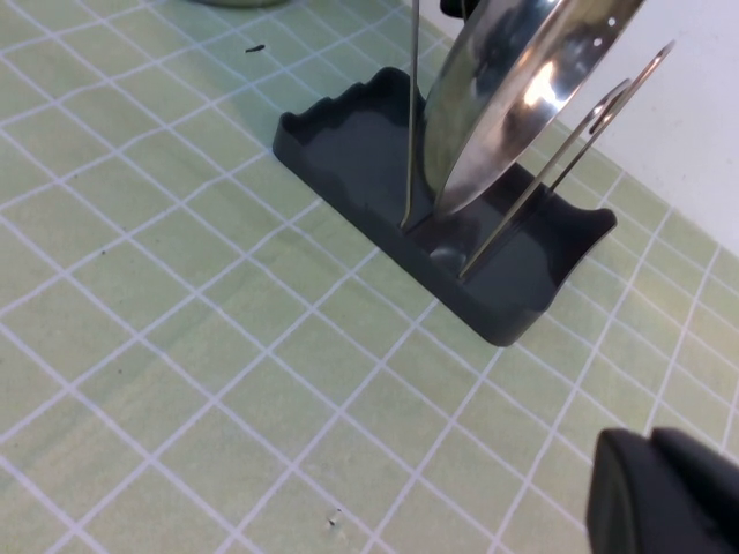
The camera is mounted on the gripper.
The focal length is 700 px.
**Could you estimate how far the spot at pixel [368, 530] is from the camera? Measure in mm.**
313 mm

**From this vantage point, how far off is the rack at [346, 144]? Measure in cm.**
47 cm

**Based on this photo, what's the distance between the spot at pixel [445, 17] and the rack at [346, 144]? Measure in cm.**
21 cm

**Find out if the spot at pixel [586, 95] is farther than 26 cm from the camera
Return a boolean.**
True

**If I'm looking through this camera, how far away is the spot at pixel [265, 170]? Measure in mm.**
424 mm

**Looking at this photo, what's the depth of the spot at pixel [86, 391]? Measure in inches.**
12 in

